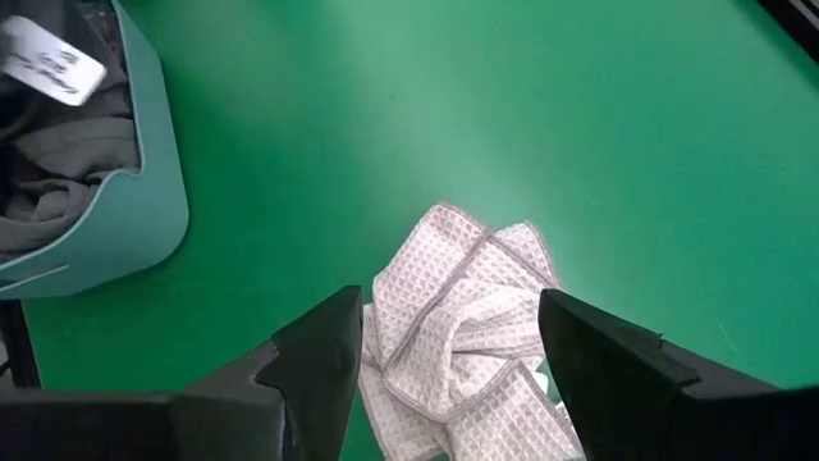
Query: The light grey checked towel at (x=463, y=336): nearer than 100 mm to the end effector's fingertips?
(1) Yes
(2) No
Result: (2)
